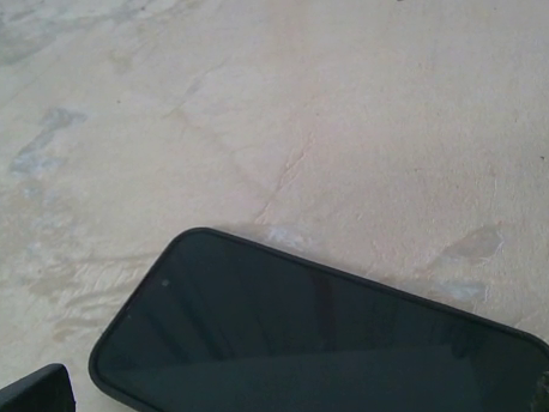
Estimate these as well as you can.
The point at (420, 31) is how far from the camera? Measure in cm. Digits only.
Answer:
29.5
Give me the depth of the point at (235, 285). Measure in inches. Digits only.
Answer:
7.1
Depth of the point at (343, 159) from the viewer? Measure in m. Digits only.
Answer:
0.231
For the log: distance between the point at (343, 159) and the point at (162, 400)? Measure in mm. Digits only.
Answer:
135
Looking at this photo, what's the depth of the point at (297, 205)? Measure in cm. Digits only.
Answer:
21.6
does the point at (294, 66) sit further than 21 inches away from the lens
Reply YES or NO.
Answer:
NO
